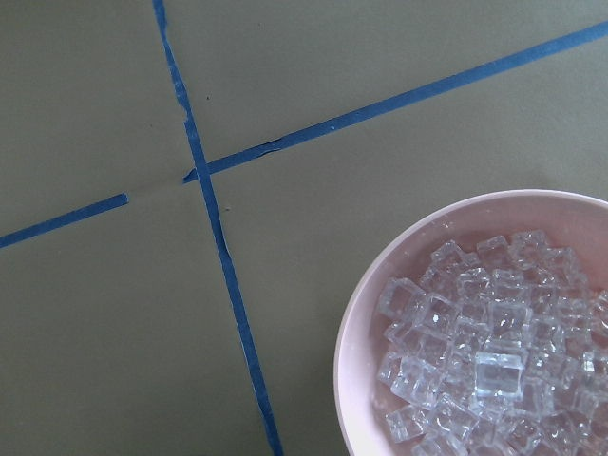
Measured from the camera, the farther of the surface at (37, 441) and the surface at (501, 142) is the surface at (37, 441).
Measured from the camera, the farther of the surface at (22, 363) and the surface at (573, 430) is the surface at (22, 363).
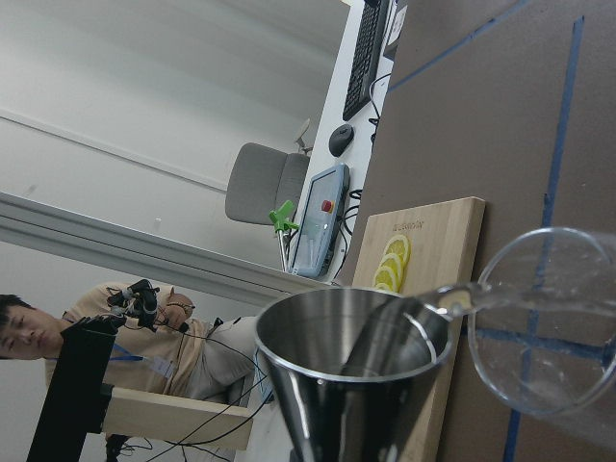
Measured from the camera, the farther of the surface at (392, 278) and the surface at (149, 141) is the surface at (149, 141).
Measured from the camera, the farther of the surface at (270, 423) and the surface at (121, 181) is the surface at (121, 181).
